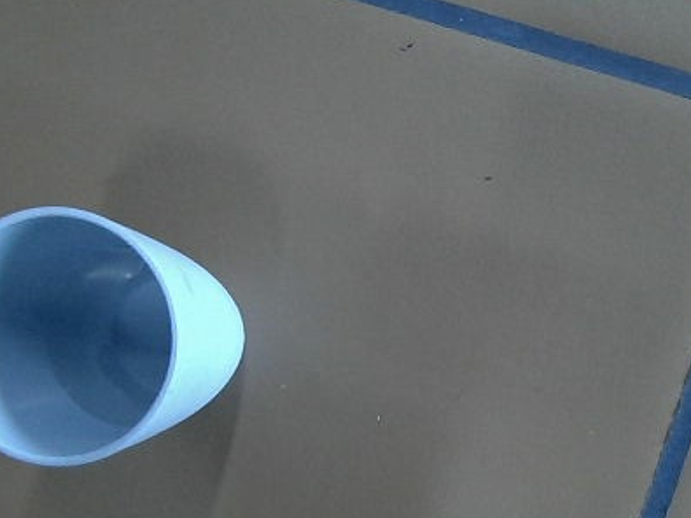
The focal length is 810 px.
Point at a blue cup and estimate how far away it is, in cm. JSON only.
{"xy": [79, 335], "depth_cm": 31.9}
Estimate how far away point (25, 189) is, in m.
0.35
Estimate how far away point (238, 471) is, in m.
0.35
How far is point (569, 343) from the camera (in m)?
0.34
